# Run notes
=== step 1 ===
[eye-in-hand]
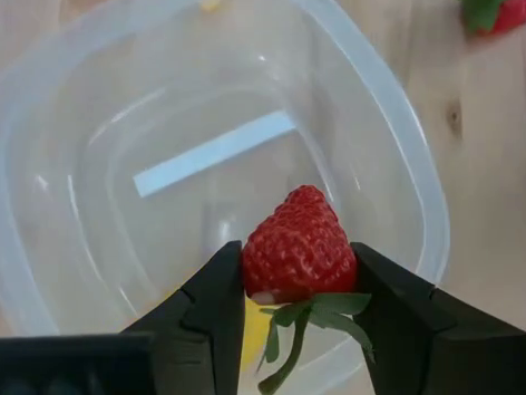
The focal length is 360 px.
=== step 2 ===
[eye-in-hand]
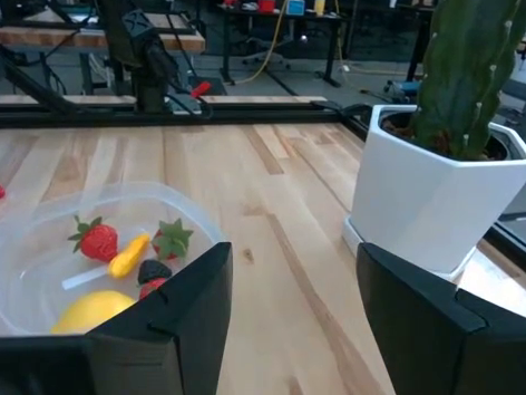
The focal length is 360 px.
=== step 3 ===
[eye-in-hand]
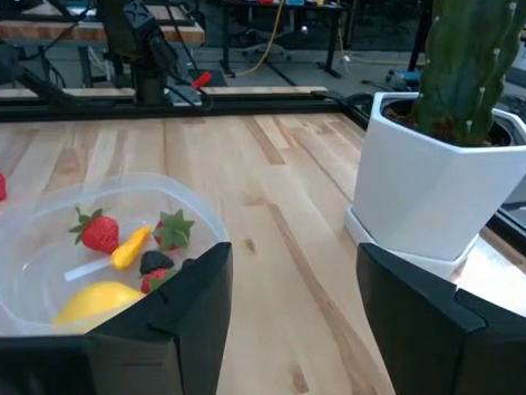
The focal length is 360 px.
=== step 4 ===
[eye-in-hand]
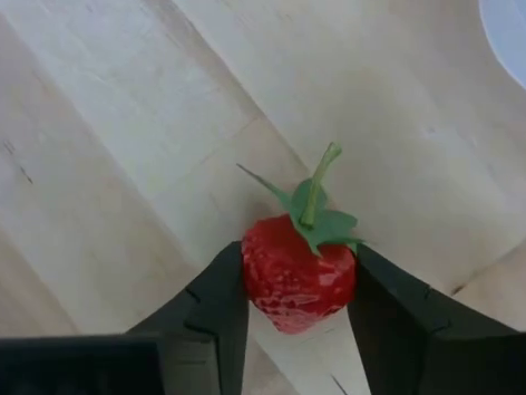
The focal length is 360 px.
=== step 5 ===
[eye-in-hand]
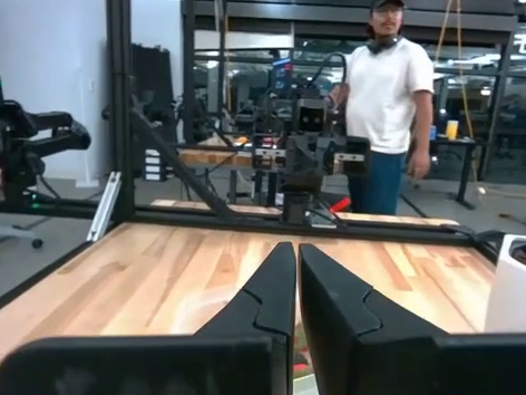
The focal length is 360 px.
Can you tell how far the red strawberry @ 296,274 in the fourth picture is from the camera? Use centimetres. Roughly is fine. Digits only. 9
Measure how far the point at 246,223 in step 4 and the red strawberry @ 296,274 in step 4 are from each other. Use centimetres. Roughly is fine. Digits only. 3
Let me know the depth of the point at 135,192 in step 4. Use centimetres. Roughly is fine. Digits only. 11
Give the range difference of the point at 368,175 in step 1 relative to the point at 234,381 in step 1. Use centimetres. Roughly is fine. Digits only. 10
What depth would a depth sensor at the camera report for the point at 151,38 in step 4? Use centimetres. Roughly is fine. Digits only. 11
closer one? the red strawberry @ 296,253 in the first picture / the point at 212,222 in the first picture red strawberry @ 296,253 in the first picture
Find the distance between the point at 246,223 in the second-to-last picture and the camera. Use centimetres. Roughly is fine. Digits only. 11
